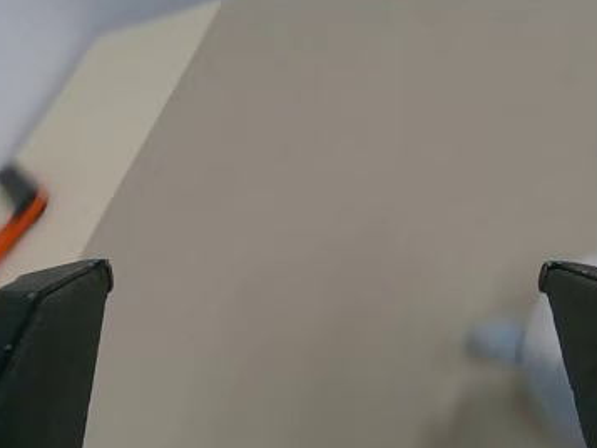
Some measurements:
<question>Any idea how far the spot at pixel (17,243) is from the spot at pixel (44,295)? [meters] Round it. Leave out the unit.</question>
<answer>0.60</answer>
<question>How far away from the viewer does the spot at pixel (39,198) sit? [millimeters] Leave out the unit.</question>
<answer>651</answer>
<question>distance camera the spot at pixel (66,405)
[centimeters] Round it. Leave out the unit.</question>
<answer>8</answer>
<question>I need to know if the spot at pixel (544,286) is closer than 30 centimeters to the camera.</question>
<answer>Yes</answer>
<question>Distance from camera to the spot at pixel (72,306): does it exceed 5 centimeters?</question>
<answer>Yes</answer>
